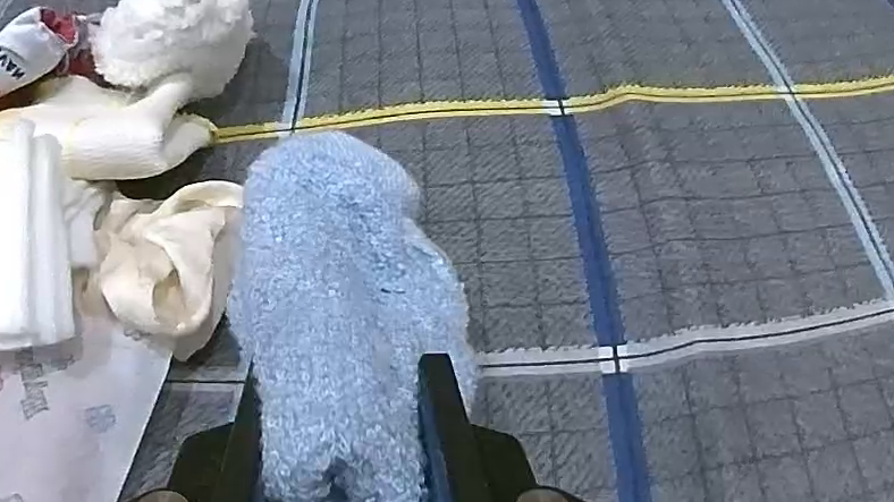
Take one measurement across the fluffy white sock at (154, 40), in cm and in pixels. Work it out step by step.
Physical size ≈ 6.3 cm
Opposite edges: (92, 51), (253, 24)
Size in the image = √((253 - 92)² + (51 - 24)²) = 163 px
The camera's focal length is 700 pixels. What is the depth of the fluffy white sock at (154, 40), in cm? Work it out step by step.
Depth = focal length × physical size / size in the image = 700 × 6.3 / 163 = 27.1 cm
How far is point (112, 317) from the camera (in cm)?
19.3
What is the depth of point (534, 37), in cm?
29.1
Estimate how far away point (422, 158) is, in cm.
24.9
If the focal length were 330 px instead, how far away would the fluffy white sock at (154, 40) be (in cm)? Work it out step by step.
Depth = focal length × physical size / size in the image = 330 × 6.3 / 163 = 12.8 cm
